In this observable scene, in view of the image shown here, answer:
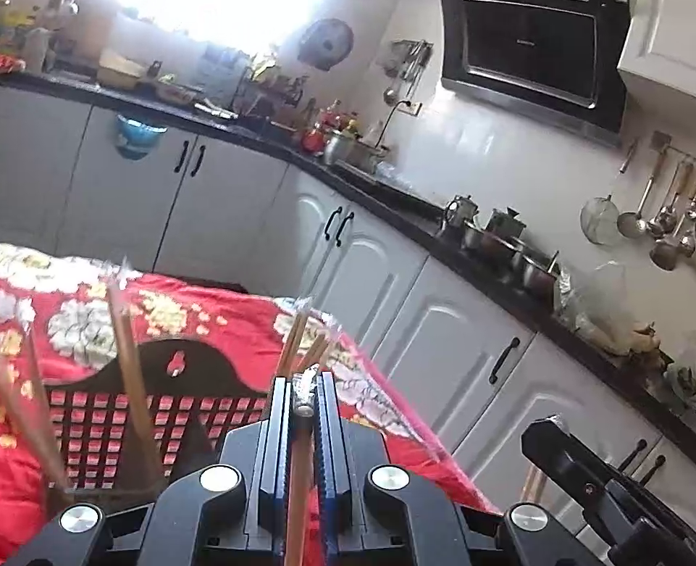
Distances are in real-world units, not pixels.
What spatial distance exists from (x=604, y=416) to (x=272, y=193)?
1.450 meters

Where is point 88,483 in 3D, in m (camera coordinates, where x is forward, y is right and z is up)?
(0.259, -0.184, -0.147)

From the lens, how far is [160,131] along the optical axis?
1.322 meters

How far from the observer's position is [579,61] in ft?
4.098

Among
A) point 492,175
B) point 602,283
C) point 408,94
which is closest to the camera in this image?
point 602,283

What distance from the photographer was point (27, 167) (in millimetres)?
1173

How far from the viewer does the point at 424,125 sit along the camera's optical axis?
1.990 metres

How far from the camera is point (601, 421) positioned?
2.651ft

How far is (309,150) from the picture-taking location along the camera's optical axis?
2.006 meters

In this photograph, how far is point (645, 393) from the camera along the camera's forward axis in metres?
0.727

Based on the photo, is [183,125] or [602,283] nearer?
[602,283]

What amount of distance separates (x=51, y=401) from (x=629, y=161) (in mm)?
1644

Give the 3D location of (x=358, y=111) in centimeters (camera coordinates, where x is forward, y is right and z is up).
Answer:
(229.1, 7.4, 92.4)

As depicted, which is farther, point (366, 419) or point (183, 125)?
point (183, 125)

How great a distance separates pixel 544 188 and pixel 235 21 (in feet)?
5.239

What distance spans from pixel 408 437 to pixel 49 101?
55.52 inches

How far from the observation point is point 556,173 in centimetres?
148.6

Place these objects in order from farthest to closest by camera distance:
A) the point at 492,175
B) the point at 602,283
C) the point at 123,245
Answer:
the point at 492,175
the point at 123,245
the point at 602,283

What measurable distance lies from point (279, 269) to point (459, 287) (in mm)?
826

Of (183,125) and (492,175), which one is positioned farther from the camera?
(492,175)

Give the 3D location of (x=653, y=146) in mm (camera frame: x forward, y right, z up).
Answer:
(1212, 1060, 461)

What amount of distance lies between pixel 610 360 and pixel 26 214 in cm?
176.9

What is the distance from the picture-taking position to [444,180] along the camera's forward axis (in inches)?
73.42
